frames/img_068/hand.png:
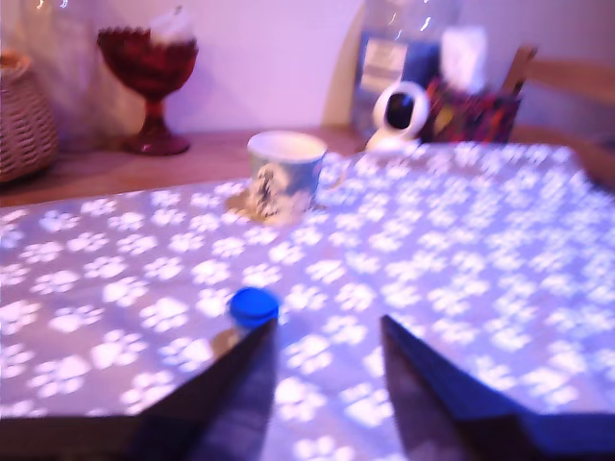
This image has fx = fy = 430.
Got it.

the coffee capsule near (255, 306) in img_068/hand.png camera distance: 291 mm.
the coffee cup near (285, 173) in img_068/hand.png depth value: 438 mm.
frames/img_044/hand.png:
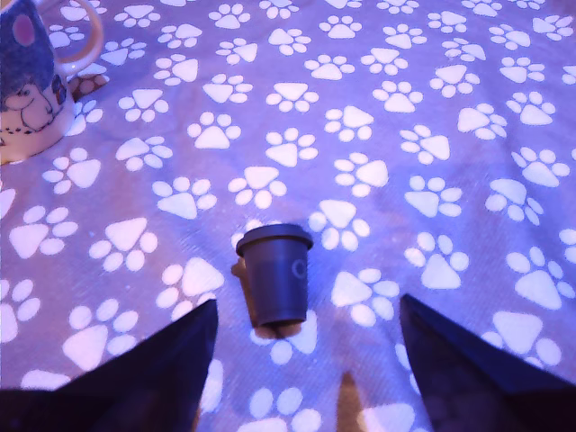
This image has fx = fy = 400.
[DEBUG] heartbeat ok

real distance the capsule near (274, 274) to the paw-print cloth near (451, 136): 154 mm.
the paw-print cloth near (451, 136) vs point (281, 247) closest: Point (281, 247).
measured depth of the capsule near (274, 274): 174 mm.
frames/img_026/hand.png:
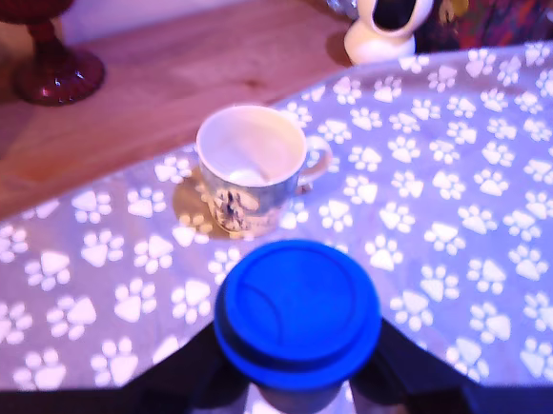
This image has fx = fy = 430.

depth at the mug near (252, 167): 389 mm.
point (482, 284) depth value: 354 mm.
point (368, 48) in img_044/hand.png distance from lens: 305 mm.
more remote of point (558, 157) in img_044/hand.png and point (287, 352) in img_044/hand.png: Point (558, 157) in img_044/hand.png.
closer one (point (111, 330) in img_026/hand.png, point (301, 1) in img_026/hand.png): Point (111, 330) in img_026/hand.png.
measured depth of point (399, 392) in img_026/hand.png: 75 mm.
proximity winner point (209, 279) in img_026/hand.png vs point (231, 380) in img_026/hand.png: Point (231, 380) in img_026/hand.png.
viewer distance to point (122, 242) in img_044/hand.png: 209 mm.
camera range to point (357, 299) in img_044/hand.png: 192 mm.
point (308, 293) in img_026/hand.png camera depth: 90 mm.
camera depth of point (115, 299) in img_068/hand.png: 341 mm.
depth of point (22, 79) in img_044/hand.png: 209 mm.
